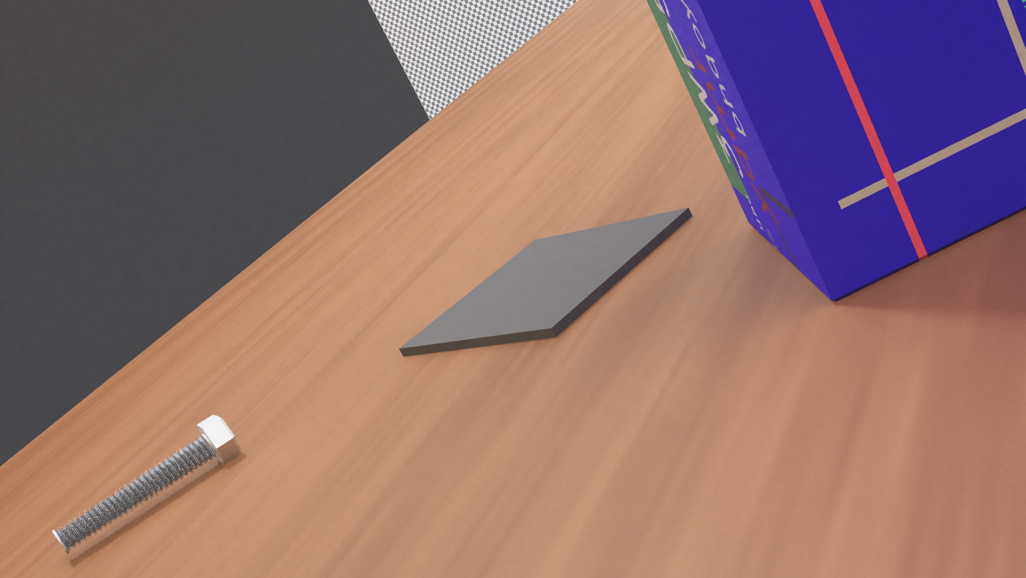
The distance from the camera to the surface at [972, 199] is 0.205 metres.
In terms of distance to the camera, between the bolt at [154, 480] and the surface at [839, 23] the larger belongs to the bolt at [154, 480].
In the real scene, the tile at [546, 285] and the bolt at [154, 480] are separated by 0.092 metres, point to point.
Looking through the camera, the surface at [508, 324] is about 0.272 metres away.
